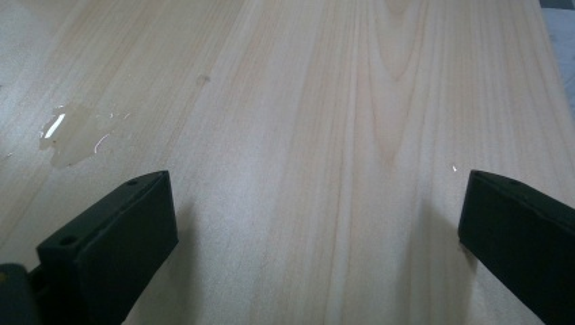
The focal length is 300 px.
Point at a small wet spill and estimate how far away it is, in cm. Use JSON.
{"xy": [76, 130], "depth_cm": 11.4}
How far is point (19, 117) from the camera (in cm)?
11.7
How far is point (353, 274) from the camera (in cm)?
9.1
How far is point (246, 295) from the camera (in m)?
0.088
